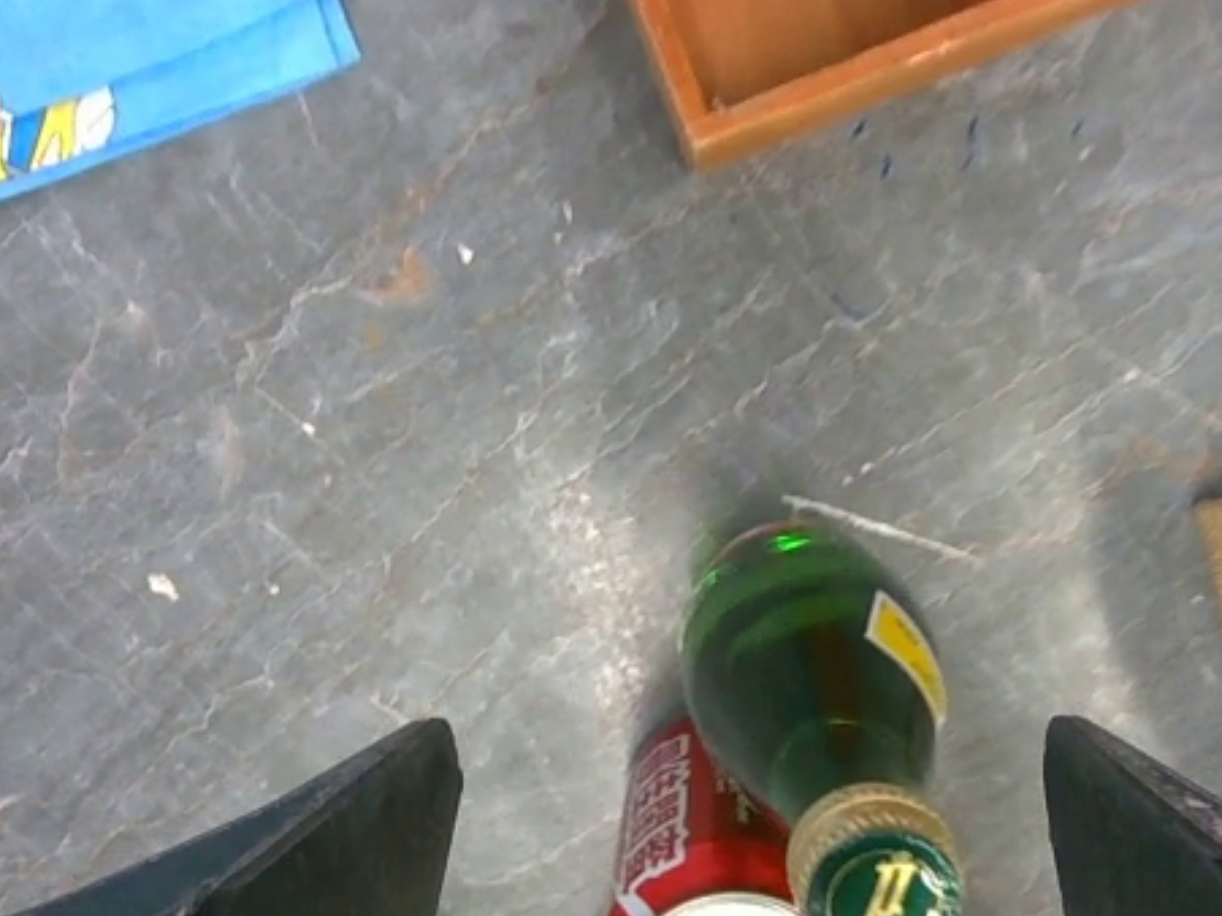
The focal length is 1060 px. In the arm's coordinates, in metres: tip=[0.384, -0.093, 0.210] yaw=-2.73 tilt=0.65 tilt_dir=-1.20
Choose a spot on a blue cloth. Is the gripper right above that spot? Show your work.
Blue cloth: pixel (36, 63)
Spot straight below the gripper: (733, 536)
Gap right in the picture ~ -0.192 m
Gap up in the picture ~ 0.131 m
Picture right, in the arm's axes = (cos(yaw), sin(yaw)) = (cos(-2.73), sin(-2.73)) = (-0.916, -0.400)
Picture up, in the arm's axes = (-sin(yaw), cos(yaw)) = (0.400, -0.916)
Move = gap right * picture right + gap up * picture up = -0.192 * (-0.916, -0.400) + 0.131 * (0.400, -0.916) = (0.228, -0.043) m
Goal = tip + move = (0.384, -0.093) + (0.228, -0.043) = (0.612, -0.136) m
Distance to move = sqrt(0.228**2 + (-0.043)**2) = 0.232 m
Lined up (within 0.02 m)? 0.232 >= 0.02, so no
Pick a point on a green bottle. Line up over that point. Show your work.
Green bottle: pixel (814, 681)
Spot straight below the gripper: (733, 536)
Gap right in the picture ~ 0.016 m
Gap up in the picture ~ -0.014 m
Picture right, in the arm's axes = (cos(yaw), sin(yaw)) = (cos(-2.73), sin(-2.73)) = (-0.916, -0.400)
Picture up, in the arm's axes = (-sin(yaw), cos(yaw)) = (0.400, -0.916)
Move = gap right * picture right + gap up * picture up = 0.016 * (-0.916, -0.400) + (-0.014) * (0.400, -0.916) = (-0.020, 0.006) m
Goal = tip + move = (0.384, -0.093) + (-0.020, 0.006) = (0.364, -0.087) m
Distance to move = sqrt((-0.020)**2 + 0.006**2) = 0.021 m
Lined up already (within 0.02 m)? 0.021 >= 0.02, so no
